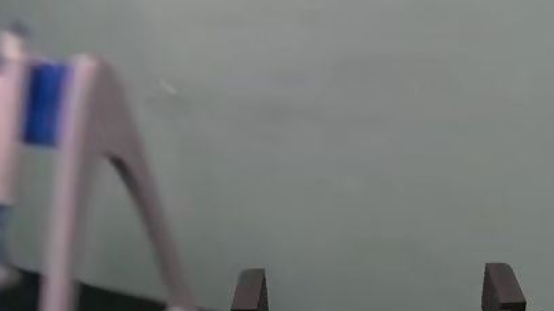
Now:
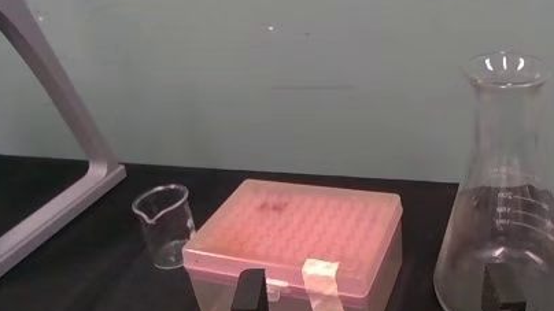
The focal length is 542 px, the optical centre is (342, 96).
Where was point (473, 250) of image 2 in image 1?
out of view
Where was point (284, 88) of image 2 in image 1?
[358, 243]
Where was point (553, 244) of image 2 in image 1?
out of view
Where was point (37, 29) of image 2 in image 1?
[152, 180]
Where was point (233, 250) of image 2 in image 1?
out of view
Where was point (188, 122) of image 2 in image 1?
[260, 266]
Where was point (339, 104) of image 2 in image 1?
[412, 267]
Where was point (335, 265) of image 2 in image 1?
out of view
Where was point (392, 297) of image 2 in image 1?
out of view
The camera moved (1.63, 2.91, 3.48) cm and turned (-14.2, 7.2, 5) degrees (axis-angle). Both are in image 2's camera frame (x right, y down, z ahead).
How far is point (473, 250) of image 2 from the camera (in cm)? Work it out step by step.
Same point in image 1: out of view, so can't triangulate
Depth ≈ 29.5 cm
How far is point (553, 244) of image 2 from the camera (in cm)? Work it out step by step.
Same point in image 1: out of view, so can't triangulate
Depth ≈ 28.7 cm
